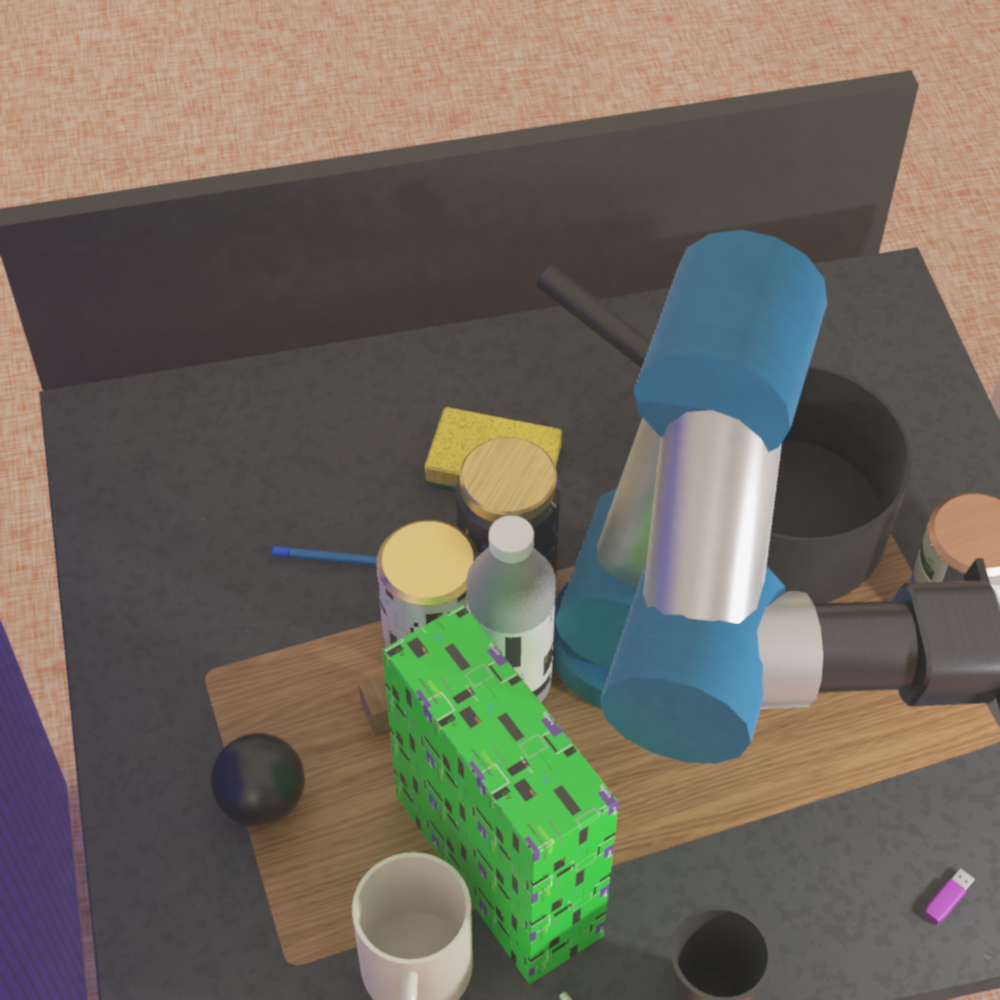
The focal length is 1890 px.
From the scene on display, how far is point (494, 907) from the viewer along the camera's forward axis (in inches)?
50.35

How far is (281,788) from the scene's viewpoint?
1.324 metres

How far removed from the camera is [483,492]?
53.68 inches

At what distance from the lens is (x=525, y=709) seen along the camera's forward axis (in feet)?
3.890

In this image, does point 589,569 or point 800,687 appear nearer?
point 800,687

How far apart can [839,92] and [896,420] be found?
13.82 inches

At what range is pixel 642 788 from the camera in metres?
1.384

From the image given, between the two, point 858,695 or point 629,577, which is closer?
point 629,577

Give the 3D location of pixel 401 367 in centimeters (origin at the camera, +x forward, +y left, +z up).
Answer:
(161.6, 8.4, 11.3)

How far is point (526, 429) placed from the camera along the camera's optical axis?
1.544m

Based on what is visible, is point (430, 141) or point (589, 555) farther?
point (430, 141)

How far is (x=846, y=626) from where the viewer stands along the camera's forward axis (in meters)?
1.172

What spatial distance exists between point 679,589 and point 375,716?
334 millimetres

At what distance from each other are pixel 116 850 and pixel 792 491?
0.600 metres

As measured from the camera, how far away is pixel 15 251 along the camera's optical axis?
62.42 inches

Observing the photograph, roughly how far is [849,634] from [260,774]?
424 millimetres

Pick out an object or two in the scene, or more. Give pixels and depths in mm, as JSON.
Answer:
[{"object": "ball", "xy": [257, 779], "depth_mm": 1317}, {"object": "bottle", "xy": [516, 600], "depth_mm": 1303}]

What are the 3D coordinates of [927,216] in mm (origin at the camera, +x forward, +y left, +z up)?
(2685, -606, 402)
